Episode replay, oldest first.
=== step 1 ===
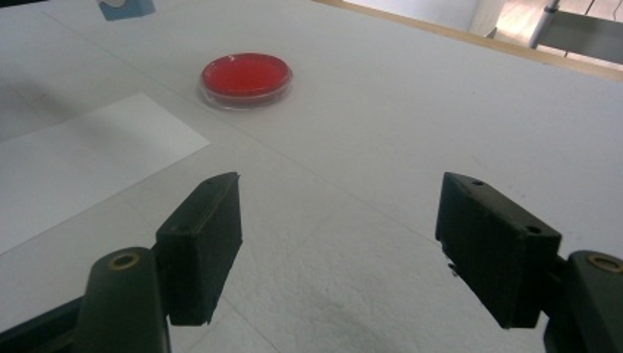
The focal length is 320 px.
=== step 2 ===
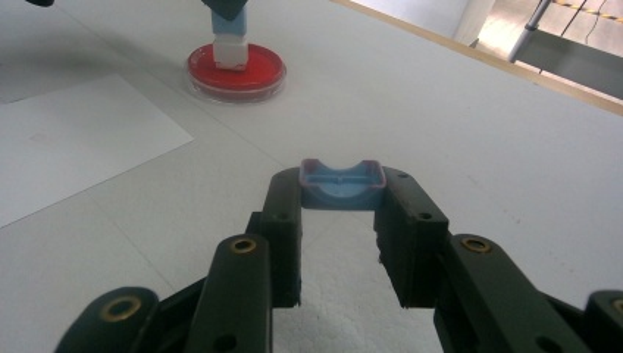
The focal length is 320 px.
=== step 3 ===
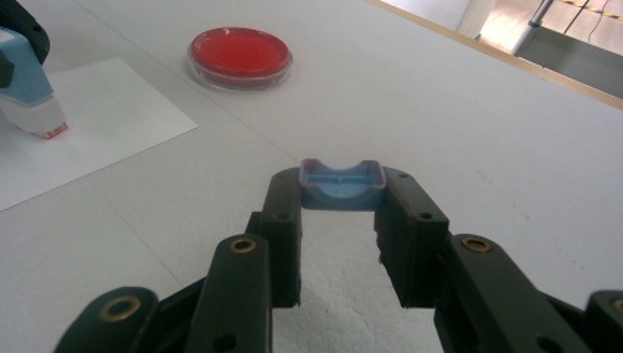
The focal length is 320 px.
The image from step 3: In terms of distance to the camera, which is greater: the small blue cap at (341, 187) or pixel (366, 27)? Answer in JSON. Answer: {"value": "pixel (366, 27)"}
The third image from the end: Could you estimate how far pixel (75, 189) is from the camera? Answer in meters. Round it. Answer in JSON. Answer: {"value_m": 0.19}
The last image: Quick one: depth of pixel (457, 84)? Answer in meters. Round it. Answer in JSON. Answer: {"value_m": 0.30}
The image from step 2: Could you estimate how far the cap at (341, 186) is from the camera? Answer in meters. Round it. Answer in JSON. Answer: {"value_m": 0.08}
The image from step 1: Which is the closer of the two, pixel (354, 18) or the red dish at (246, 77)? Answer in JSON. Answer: {"value": "red dish at (246, 77)"}
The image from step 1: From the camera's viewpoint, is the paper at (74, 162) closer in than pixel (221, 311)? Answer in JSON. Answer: {"value": false}
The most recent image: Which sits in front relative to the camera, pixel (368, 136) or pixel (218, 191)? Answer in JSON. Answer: {"value": "pixel (218, 191)"}
